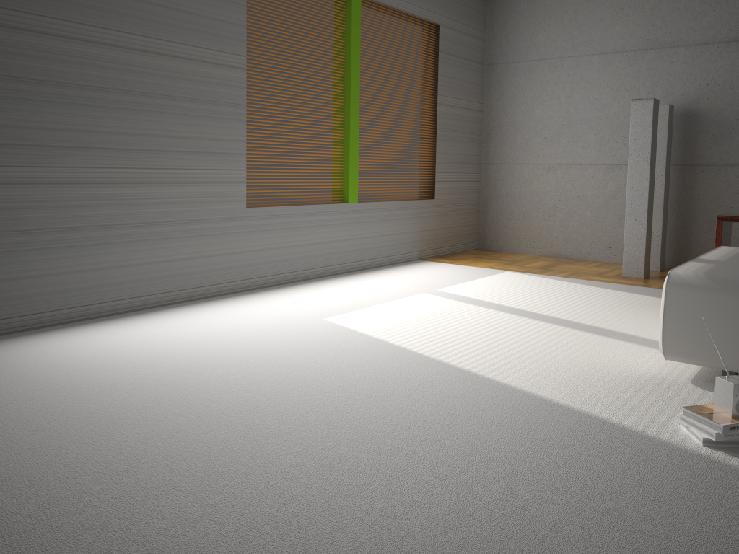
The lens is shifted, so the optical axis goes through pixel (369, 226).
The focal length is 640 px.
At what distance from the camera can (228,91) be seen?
479 cm

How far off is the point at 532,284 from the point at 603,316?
1.23 m

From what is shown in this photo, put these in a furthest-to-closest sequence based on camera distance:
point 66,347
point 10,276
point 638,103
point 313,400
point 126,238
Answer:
point 638,103 → point 126,238 → point 10,276 → point 66,347 → point 313,400

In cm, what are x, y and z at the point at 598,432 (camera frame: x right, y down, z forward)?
(87, 78, 242)

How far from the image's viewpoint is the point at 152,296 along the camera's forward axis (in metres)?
4.40

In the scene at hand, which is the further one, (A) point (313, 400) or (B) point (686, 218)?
(B) point (686, 218)

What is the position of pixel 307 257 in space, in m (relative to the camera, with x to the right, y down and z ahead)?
(-0.55, 0.28, 5.61)

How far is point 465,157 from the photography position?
25.3 feet

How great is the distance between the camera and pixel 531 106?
7.59 m

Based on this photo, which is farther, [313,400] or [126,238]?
[126,238]

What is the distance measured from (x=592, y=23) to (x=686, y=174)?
1958 millimetres

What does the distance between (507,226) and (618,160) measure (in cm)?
153

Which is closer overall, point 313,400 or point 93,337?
point 313,400

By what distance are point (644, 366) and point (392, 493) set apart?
6.23ft

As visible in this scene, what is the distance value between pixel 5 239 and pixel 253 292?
188 centimetres

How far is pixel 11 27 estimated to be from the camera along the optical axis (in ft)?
11.7

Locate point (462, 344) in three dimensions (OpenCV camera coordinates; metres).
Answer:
(0.53, 0.67, 3.63)

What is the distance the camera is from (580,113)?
724 cm

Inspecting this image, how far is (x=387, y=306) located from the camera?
4.59 m

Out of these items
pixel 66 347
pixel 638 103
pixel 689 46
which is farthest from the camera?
pixel 689 46

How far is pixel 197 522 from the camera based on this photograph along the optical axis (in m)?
1.76

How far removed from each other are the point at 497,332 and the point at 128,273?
2.43m

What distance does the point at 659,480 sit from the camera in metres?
2.05
